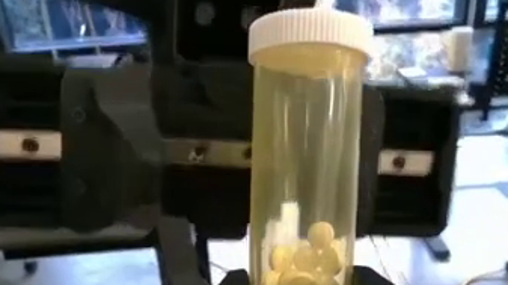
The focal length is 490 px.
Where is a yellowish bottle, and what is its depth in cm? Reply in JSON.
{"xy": [309, 47], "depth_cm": 10.2}
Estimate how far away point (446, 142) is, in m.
0.174
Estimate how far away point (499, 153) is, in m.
3.579
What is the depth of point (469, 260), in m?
2.436
